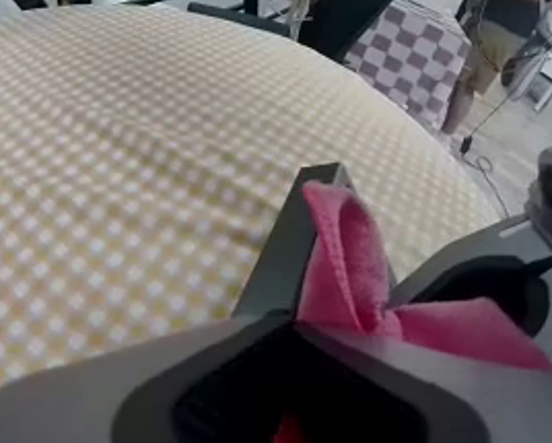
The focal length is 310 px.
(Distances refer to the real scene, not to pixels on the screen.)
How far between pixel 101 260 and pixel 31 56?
344 millimetres

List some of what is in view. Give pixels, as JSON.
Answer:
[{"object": "cloth", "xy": [353, 262]}]

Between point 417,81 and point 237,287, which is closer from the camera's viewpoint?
point 237,287

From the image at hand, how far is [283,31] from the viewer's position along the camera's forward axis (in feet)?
2.086

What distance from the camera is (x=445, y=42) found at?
1062 mm

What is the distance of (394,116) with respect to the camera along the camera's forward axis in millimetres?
475

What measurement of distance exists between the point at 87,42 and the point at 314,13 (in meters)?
0.954

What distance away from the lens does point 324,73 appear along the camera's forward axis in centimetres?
48.9

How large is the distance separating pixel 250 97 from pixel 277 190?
161 mm

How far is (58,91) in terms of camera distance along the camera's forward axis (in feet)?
1.007

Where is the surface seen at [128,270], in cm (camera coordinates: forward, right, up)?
(22.8, -11.2, -4.0)

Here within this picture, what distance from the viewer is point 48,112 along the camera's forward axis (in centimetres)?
28.7

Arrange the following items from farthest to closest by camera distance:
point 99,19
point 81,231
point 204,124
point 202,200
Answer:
point 99,19
point 204,124
point 202,200
point 81,231

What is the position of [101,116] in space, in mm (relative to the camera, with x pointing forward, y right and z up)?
(300, -191, 109)

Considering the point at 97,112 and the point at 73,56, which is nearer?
the point at 97,112

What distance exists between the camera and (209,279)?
0.786ft

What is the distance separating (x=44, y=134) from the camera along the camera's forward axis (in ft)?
0.887

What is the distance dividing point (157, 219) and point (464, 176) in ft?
1.432
